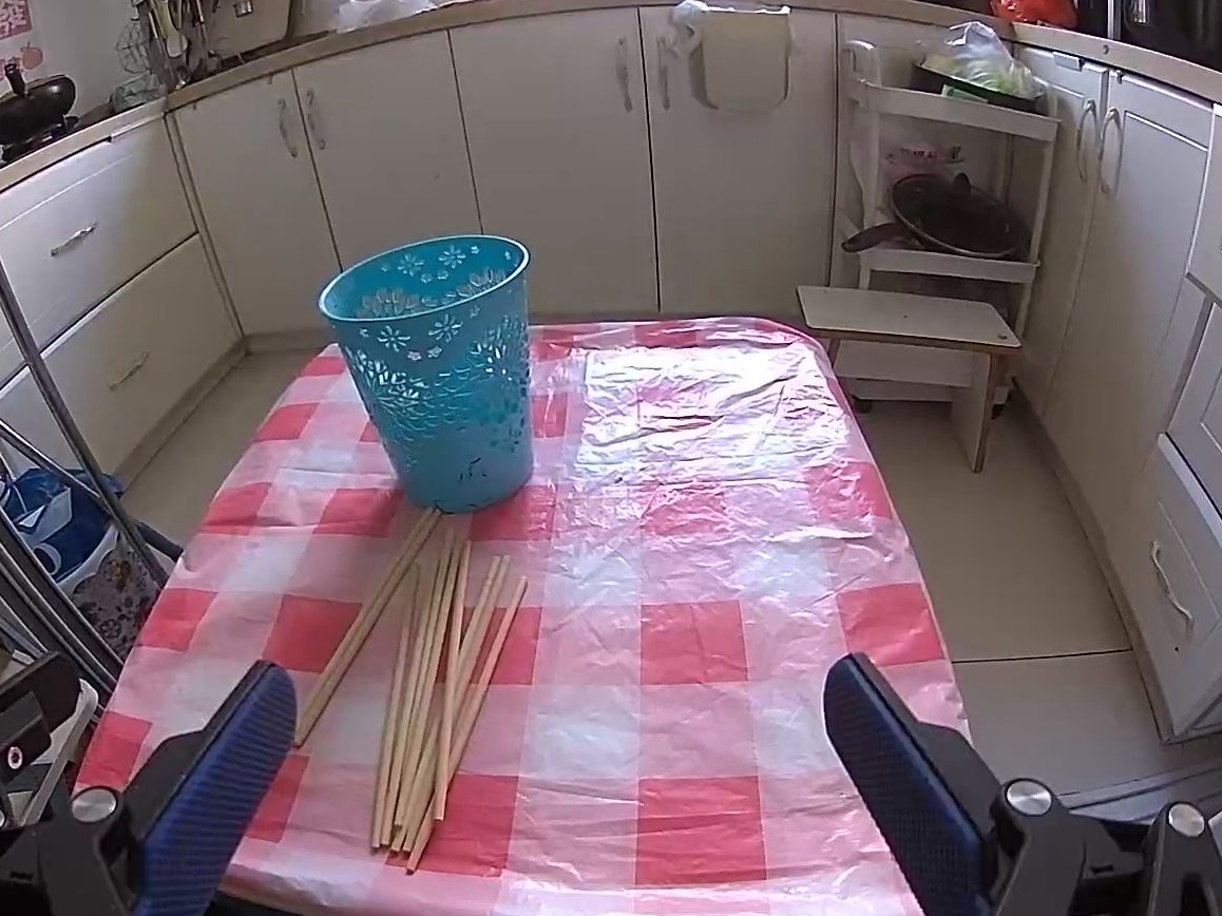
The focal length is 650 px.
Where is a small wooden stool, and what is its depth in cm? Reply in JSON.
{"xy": [840, 315], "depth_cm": 95.5}
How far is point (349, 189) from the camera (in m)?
1.297
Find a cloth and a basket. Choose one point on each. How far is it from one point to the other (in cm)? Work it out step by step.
Cloth: at (705, 538), depth ~ 40.1 cm
Basket: at (430, 320), depth ~ 34.2 cm
Difference across the image ~ 20.4 cm
Depth difference = 40.1 - 34.2 = 5.9 cm
Distance = sqrt(difference across the image**2 + depth difference**2) = sqrt(20.4**2 + 5.9**2) = 21.2 cm
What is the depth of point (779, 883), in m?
0.229
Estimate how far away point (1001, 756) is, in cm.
62.5
